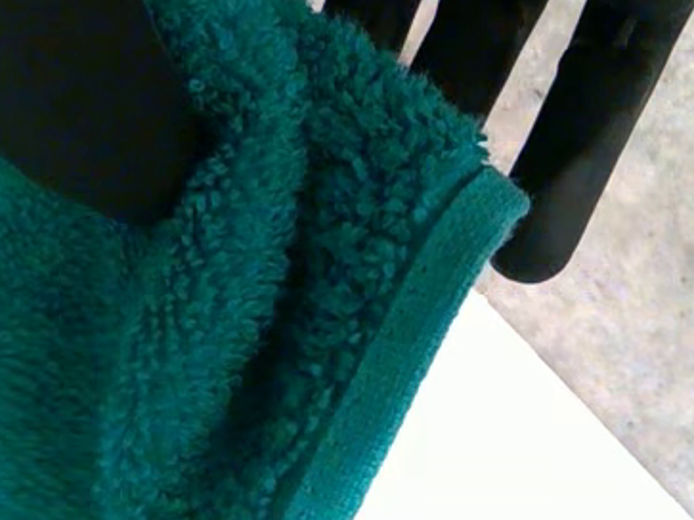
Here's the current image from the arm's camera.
* **lens-to-pixel (693, 429) distance:** 25.9 inches
* **pixel (693, 366) camera depth:** 25.7 inches
* **viewer distance to pixel (400, 519):** 15.2 inches
